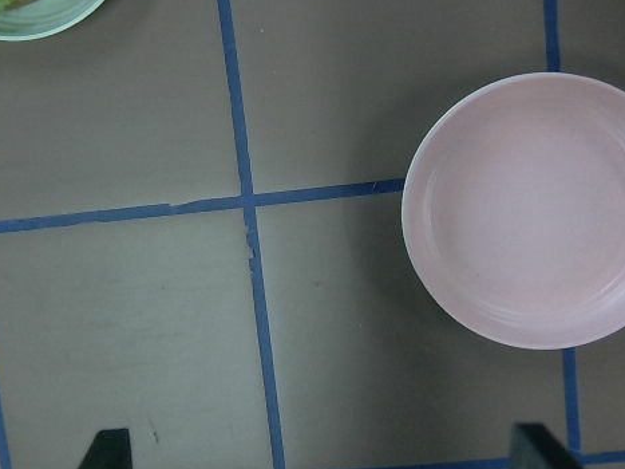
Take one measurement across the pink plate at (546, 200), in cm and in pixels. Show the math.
True size ≈ 20.1 cm
Opposite edges: (546, 74), (546, 347)
Apparent size = 347 - 74 = 273 px
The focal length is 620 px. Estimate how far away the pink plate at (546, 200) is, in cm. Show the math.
Distance = focal length × true size / apparent size = 620 × 20.1 / 273 = 45.6 cm
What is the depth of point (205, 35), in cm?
48.8
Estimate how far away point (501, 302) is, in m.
0.483
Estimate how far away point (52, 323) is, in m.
0.530
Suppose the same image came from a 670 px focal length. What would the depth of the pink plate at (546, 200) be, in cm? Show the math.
Distance = focal length × true size / apparent size = 670 × 20.1 / 273 = 49.3 cm
